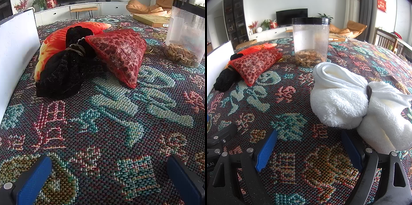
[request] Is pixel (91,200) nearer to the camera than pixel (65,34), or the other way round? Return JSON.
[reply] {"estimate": "pixel (91,200)"}
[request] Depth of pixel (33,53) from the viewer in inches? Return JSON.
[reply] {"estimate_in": 9.9}
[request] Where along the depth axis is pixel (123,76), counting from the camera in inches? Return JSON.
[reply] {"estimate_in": 6.6}
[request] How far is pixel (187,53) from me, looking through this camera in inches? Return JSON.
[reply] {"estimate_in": 7.9}
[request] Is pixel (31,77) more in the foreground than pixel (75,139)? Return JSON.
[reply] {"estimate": false}
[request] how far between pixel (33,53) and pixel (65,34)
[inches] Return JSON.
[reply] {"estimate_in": 3.8}
